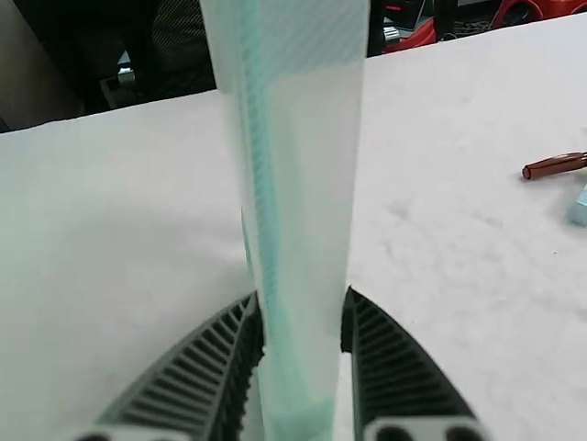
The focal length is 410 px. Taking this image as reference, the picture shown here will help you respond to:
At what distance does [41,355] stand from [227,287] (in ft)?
0.40

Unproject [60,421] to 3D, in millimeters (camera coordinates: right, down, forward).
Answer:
(-130, 111, 230)

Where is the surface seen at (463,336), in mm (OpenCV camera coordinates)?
(97, 67, 240)

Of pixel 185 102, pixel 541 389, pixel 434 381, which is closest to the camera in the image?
pixel 434 381

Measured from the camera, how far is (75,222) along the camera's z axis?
0.35 m

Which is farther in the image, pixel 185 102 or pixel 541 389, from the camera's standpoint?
pixel 185 102

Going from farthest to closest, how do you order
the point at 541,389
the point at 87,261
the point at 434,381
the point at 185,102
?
the point at 185,102 > the point at 87,261 > the point at 541,389 > the point at 434,381

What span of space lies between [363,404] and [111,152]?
16.10 inches

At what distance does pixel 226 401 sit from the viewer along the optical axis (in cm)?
9.2

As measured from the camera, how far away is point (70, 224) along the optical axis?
0.35m

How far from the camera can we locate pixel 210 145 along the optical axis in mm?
414

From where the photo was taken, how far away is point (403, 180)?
34.3 centimetres

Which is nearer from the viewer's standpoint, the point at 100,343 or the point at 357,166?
the point at 100,343

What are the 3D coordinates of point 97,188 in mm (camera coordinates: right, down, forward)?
(-183, -29, 385)

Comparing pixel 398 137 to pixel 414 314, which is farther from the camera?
pixel 398 137

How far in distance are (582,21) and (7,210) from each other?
0.70m

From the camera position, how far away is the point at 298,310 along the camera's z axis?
0.435 feet

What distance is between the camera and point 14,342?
0.893 feet

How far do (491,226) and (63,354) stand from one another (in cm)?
29.8

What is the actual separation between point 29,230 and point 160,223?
0.12 metres

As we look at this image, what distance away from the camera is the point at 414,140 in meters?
0.38

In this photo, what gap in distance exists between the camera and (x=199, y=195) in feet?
1.18

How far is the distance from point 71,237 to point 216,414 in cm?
30.6
